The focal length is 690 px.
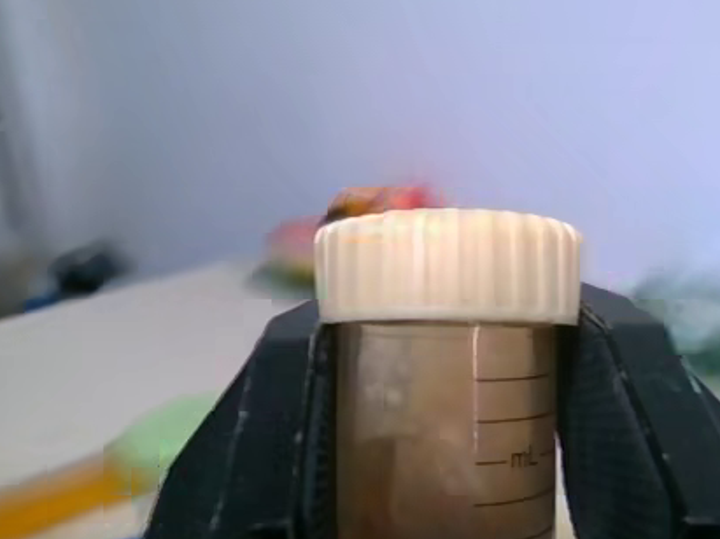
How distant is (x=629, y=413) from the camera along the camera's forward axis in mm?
68

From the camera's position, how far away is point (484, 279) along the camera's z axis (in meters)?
0.08

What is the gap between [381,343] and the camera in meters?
0.08

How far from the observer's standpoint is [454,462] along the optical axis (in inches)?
3.08

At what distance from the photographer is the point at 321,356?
81 mm

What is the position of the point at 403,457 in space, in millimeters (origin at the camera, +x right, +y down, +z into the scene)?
(5, 21, 79)

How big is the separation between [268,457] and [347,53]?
854 millimetres

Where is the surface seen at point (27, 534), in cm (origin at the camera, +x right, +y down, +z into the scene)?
(-18.2, 14.5, 38.2)

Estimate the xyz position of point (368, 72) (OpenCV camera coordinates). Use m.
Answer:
(0.012, -0.242, 0.852)

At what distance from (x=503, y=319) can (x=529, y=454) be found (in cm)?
1.7

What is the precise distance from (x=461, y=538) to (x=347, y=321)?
28mm

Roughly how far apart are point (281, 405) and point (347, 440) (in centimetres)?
1.5

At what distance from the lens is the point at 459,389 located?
77mm

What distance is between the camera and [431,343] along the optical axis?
3.04 inches

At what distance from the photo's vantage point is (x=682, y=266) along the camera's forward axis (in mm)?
617

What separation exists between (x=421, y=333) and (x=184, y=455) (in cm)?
2.8

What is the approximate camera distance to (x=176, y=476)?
2.57 inches
